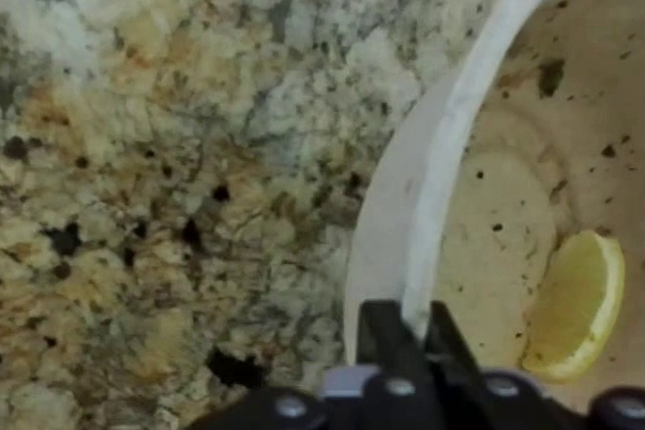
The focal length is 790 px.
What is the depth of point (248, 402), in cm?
12.1
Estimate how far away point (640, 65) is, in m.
0.253
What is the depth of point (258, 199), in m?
0.291
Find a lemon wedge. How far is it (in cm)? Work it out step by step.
Position in the image: (578, 307)
Opposite edges: (537, 293), (615, 323)
Size in pixels = √((615 − 537)² + (323 − 293)²) = 84 px
Actual size ≈ 2.8 cm
Depth = focal length × actual size ÷ size in pixels = 790 × 2.8 ÷ 84 = 26.3 cm
